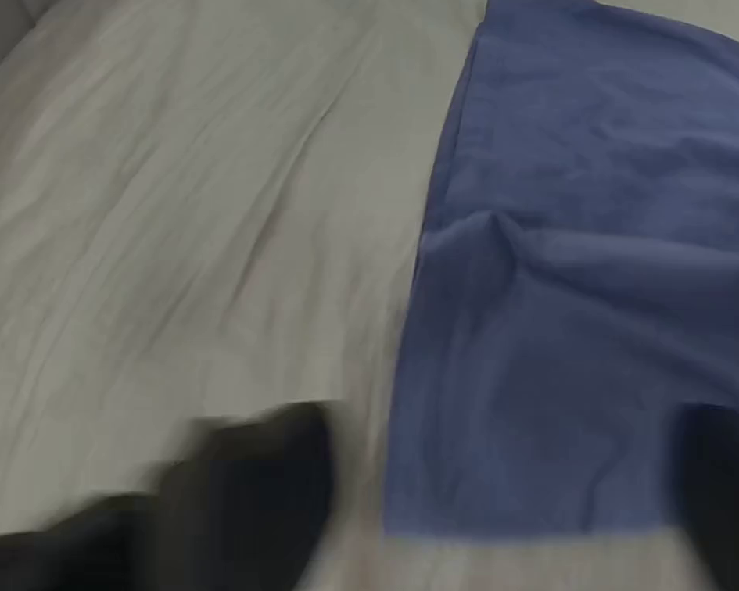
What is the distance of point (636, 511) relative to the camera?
0.144 metres

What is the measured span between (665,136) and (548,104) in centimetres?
7.4

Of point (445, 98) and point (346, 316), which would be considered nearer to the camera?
point (346, 316)

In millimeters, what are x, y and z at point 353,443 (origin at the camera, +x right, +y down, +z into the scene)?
(-9, 61, 181)

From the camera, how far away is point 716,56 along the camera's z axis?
21.1 cm

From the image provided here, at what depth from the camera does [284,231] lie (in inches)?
8.93

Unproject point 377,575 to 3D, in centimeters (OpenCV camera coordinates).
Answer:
(-0.5, 11.0, 15.8)

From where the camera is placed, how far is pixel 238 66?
0.961 feet

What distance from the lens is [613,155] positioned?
8.06 inches

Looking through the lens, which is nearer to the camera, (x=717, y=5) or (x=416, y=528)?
(x=416, y=528)

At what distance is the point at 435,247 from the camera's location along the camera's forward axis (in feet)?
0.681

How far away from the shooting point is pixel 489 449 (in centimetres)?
16.7

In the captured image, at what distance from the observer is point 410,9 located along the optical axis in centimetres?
29.3

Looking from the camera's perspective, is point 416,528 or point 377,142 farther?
point 377,142

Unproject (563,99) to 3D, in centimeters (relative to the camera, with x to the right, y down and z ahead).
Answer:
(11.1, -11.5, 22.6)

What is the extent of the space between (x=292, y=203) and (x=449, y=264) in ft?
0.295

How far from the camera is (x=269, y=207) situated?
0.770ft

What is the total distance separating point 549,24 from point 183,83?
0.271 metres

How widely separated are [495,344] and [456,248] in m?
0.050

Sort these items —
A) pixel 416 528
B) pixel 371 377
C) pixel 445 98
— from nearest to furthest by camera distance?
pixel 416 528 < pixel 371 377 < pixel 445 98

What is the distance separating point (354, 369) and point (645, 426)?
0.124 m

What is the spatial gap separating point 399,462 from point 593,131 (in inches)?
7.81

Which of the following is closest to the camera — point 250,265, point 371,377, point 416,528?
point 416,528
